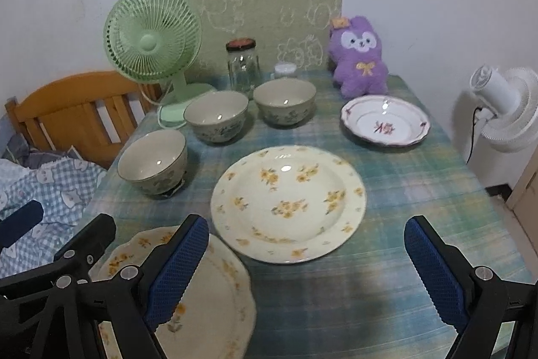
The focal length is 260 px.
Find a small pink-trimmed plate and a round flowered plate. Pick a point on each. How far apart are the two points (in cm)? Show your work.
Small pink-trimmed plate: at (382, 120), depth ~ 52.7 cm
Round flowered plate: at (285, 204), depth ~ 36.2 cm
Difference across the image ~ 23.1 cm
Depth difference = 52.7 - 36.2 = 16.5 cm
Total distance = sqrt(difference across the image**2 + depth difference**2) = sqrt(23.1**2 + 16.5**2) = 28.4 cm
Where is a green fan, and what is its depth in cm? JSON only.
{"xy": [153, 30], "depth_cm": 39.3}
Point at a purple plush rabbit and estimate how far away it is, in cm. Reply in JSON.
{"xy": [360, 72], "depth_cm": 58.5}
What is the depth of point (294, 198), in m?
0.369
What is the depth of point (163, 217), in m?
0.346
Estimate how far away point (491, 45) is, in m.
0.682
